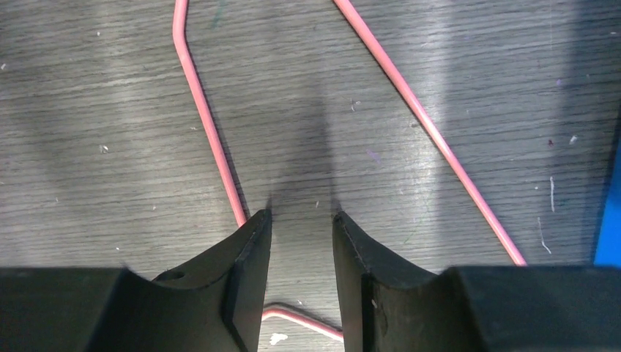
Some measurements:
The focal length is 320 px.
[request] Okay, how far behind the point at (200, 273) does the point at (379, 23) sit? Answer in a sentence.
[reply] My estimate is 1.9 in.
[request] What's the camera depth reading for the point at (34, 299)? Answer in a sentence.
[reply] The depth is 1.3 in.
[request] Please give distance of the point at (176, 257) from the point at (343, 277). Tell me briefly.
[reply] Looks like 3.8 in.
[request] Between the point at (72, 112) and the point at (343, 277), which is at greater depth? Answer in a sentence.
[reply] The more distant is the point at (72, 112).
